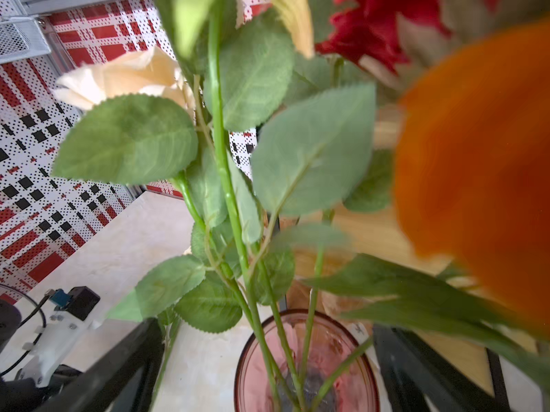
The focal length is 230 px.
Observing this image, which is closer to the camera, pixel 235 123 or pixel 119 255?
pixel 235 123

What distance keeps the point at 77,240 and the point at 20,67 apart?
1.331 ft

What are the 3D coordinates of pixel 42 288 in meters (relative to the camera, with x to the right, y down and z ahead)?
(-0.528, 0.174, 0.505)

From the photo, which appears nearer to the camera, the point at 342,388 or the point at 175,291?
the point at 175,291

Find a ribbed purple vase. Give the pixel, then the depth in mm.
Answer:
(330, 353), 192 mm

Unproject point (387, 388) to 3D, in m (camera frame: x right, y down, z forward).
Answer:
(0.043, 0.065, 0.090)

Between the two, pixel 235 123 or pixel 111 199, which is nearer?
pixel 235 123

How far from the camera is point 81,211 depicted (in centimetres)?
63.1

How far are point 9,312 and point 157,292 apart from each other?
0.190 meters

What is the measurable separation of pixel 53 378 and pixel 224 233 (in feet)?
0.877

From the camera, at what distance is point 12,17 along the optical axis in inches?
15.90

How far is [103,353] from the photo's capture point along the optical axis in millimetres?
395

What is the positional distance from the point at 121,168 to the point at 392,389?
5.13 inches

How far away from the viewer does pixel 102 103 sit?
0.082m

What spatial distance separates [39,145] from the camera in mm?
519

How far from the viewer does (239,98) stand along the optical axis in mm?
97

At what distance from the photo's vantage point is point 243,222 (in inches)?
4.66

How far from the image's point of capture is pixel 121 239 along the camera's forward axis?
591 millimetres
